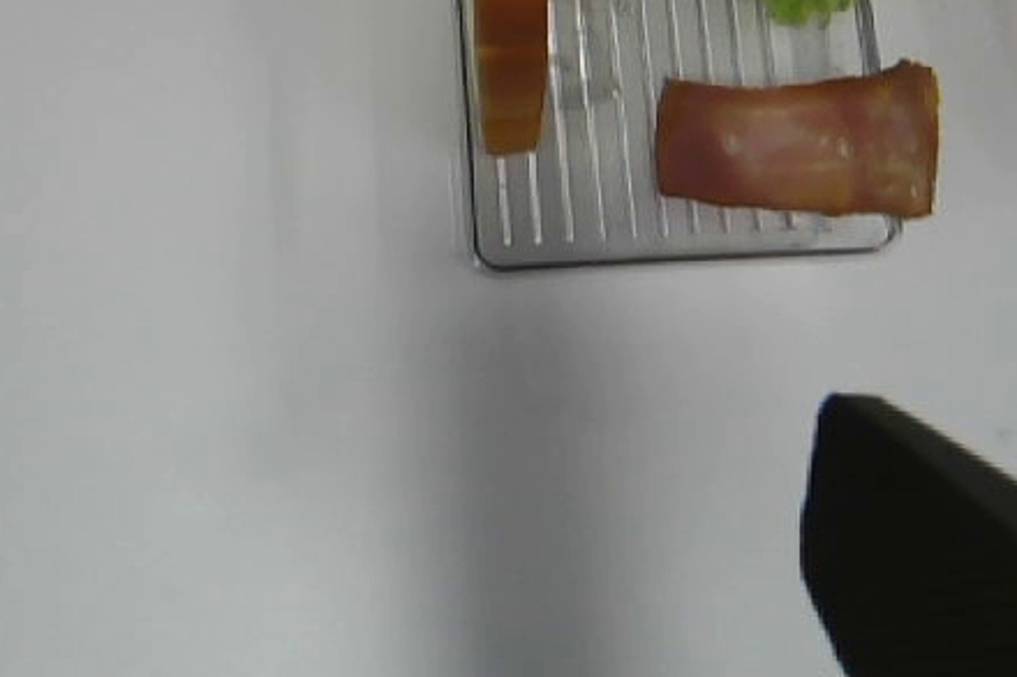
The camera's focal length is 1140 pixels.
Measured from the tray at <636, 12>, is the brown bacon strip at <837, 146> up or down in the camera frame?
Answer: down
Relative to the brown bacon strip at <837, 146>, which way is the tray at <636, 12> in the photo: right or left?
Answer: left
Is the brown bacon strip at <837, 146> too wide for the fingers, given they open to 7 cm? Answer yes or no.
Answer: No
